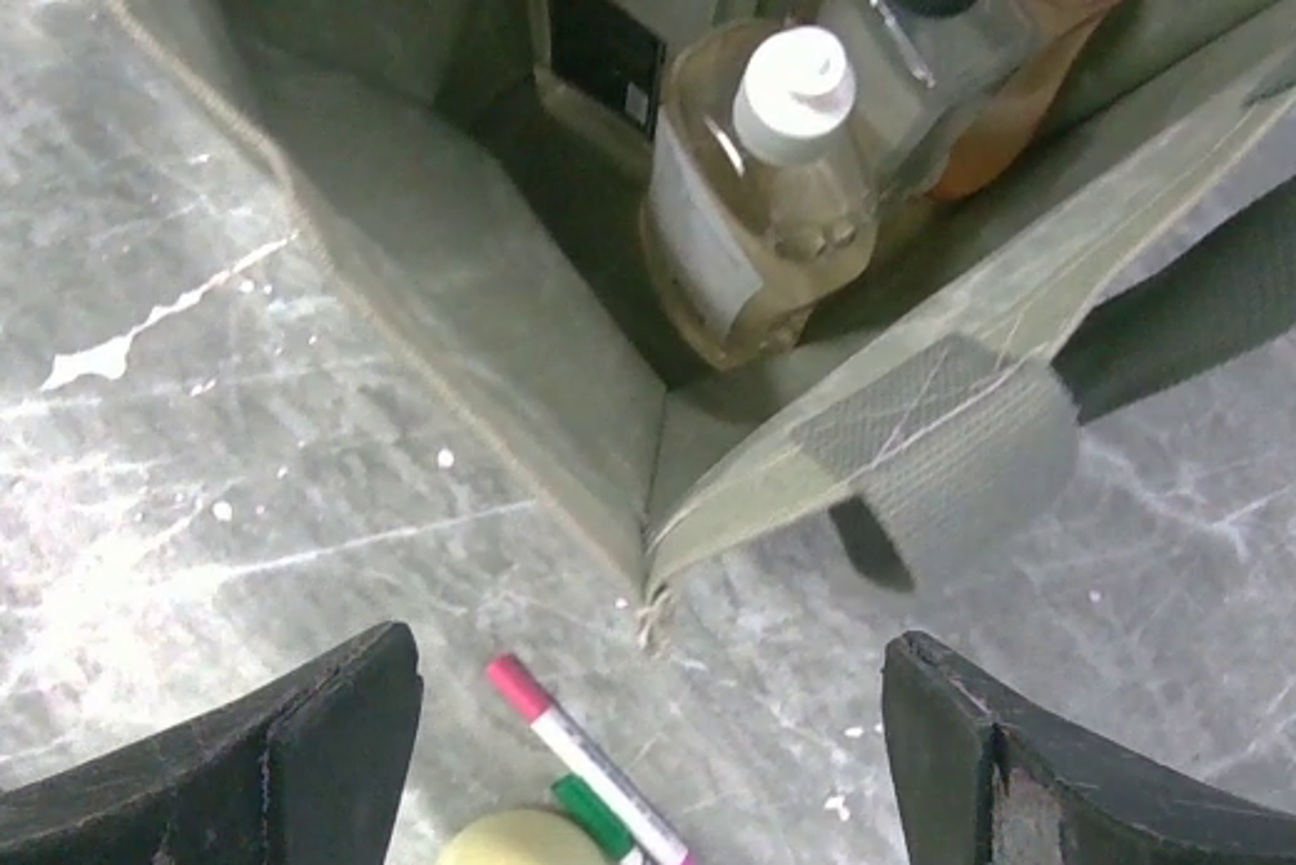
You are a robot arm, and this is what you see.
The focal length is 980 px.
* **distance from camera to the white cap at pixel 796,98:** 258 mm
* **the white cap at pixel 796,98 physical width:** 30 mm
